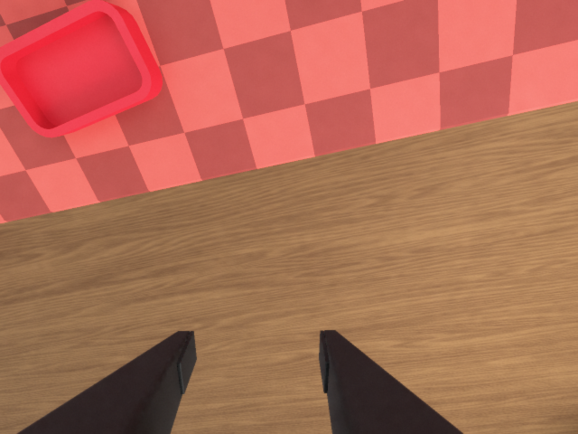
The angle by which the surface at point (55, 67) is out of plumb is 90 degrees.
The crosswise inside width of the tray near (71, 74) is 4 centimetres.
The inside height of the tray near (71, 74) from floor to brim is 1 centimetre.
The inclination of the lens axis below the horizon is 65 degrees.
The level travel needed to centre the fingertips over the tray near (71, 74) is 16 centimetres.
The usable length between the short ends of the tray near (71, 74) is 8 centimetres.
